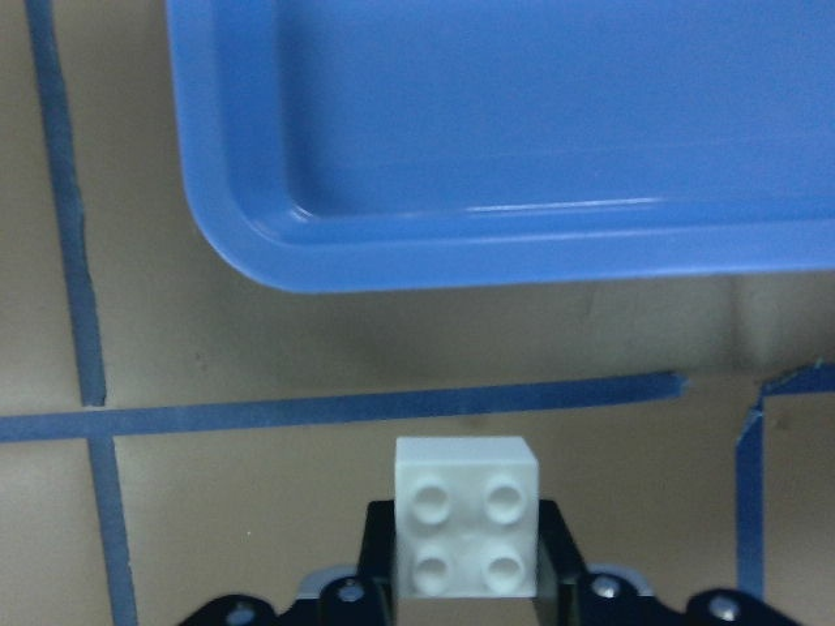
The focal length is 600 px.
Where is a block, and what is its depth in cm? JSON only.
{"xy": [465, 489], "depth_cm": 14.1}
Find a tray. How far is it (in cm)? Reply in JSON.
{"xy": [375, 144], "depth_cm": 21.2}
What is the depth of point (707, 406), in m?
0.219
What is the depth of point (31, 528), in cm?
23.3
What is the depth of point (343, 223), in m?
0.213
